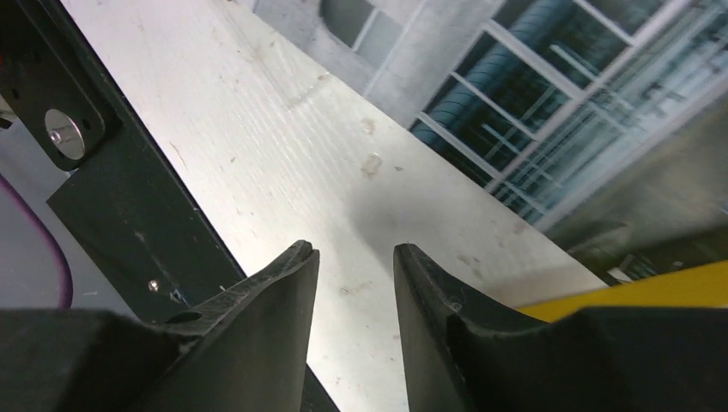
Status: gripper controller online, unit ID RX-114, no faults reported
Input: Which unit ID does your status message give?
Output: The unit ID is RX-114.
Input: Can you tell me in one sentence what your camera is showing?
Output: My two dark gripper fingers are over a scuffed white surface, with a black bar on the left and a pale grid-like structure at the upper right.
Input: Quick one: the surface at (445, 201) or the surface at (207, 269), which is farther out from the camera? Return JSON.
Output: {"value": "surface at (207, 269)"}
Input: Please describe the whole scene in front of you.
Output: I'm looking at a white surface with brownish scuffs and a soft shadow on it, with my two dark gripper fingers at the bottom of the view. A black bar with a round metal fitting at its upper end runs along the left, and a purple cable curves at the far left edge. At the upper right is a pale grid over a dark area, and there is a yellow strip at the lower right.
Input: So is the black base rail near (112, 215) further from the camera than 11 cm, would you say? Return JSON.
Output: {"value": true}
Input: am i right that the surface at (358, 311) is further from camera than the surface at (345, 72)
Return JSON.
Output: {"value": true}
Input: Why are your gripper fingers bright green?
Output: They aren't green; they're black or dark grey.
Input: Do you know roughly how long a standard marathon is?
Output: A standard marathon is about 42.2 kilometres long.
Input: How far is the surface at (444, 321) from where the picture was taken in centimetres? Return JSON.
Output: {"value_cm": 7.3}
